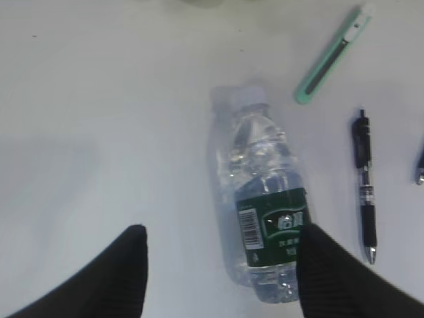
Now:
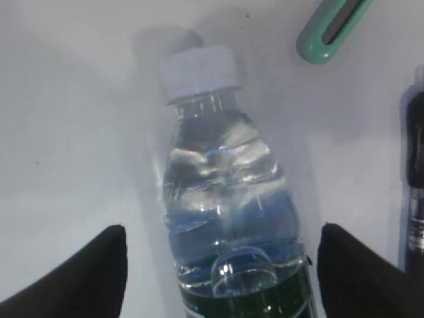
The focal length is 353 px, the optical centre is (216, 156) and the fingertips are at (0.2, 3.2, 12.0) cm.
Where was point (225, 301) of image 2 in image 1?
[265, 196]
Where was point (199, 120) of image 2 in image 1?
[247, 119]
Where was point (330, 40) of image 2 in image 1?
[308, 92]
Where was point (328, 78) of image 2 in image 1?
[309, 112]
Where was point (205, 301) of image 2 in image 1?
[255, 199]
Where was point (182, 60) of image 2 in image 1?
[239, 92]
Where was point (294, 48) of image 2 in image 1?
[291, 97]
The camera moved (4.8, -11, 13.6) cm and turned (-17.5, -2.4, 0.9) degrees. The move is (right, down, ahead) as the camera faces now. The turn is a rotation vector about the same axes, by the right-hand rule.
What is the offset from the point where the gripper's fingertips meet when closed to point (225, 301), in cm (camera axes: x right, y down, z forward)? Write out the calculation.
Match in image 1: (265, 196)
Lens distortion: small
With the camera's turn undone = (265, 196) rotated by (17.5, 2.4, -0.9) degrees = (281, 86)
Disparity in y = 86 - 301 = -215 px
Pixels from centre = 86 - 156 = -70 px
Depth = (focal length × move down - pixels from centre × move ahead) / disparity = (353 × (-11) - (-70) × 13.6) / (-215) = (-3883 - (-952)) / (-215) = -2931 / (-215) = 13.6 cm
Right of the camera = (x - centre x) × depth / focal length = (225 - 216) × 13.6 / 353 = 0.3 cm
Down from the camera = (y - centre y) × depth / focal length = (301 - 156) × 13.6 / 353 = 5.6 cm
From the fingertips = (right, down, depth) - fingertips = (0.3, 5.6, 13.6) - (0.2, 3.2, 12.0) = (0.1, 2.4, 1.6) cm
Between the fingers? no
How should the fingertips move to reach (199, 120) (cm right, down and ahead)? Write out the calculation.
Match in image 1: (247, 119)
Lens distortion: small
With the camera's turn undone = (247, 119) rotated by (17.5, 2.4, -0.9) degrees = (264, 1)
Disparity in y = 1 - 120 = -119 px
Pixels from centre = 1 - 156 = -155 px
Depth = (focal length × move down - pixels from centre × move ahead) / disparity = (353 × (-11) - (-155) × 13.6) / (-119) = (-3883 - (-2108)) / (-119) = -1775 / (-119) = 14.9 cm
Right of the camera = (x - centre x) × depth / focal length = (199 - 216) × 14.9 / 353 = -0.7 cm
Down from the camera = (y - centre y) × depth / focal length = (120 - 156) × 14.9 / 353 = -1.5 cm
From the fingertips = (right, down, depth) - fingertips = (-0.7, -1.5, 14.9) - (0.2, 3.2, 12.0) = (-0.9, -4.7, 2.9) cm
Between the fingers? no
